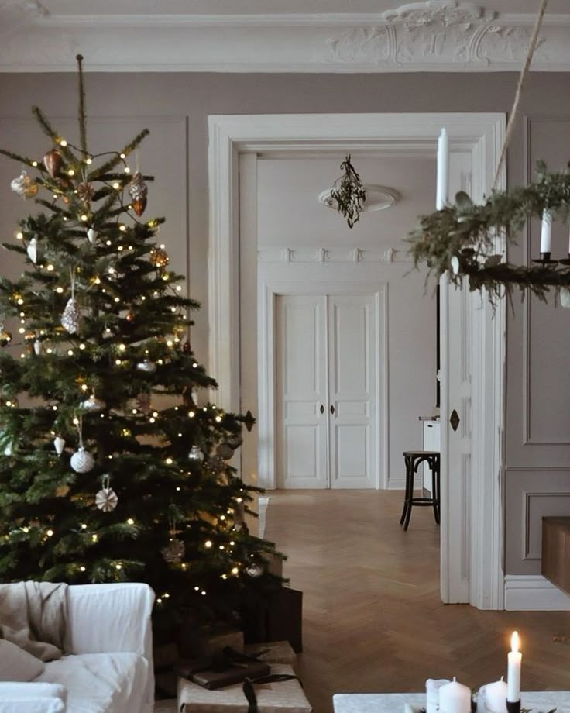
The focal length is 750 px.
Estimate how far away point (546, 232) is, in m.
1.65
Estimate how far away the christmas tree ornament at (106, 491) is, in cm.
276.8
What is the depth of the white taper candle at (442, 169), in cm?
150.0
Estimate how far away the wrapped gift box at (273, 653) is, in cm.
316.8
